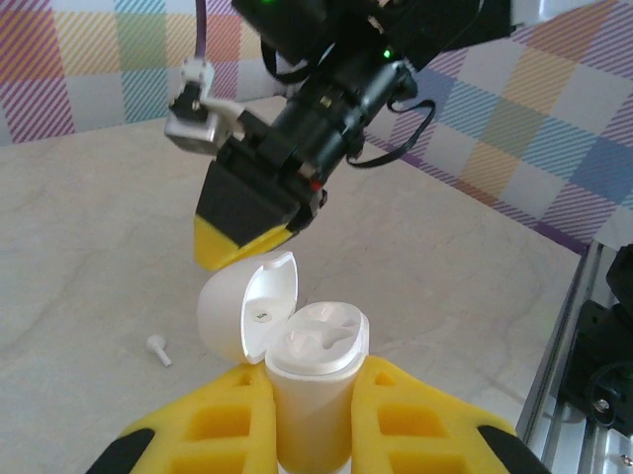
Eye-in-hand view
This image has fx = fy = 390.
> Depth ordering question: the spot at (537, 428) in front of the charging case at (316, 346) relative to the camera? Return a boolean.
False
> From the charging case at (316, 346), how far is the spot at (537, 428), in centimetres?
39.6 centimetres.
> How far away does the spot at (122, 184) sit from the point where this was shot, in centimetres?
53.1 centimetres.
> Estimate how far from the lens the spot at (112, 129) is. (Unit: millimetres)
640 millimetres.
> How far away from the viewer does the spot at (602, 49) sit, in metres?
0.597 metres.
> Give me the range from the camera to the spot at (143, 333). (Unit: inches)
14.2 inches.
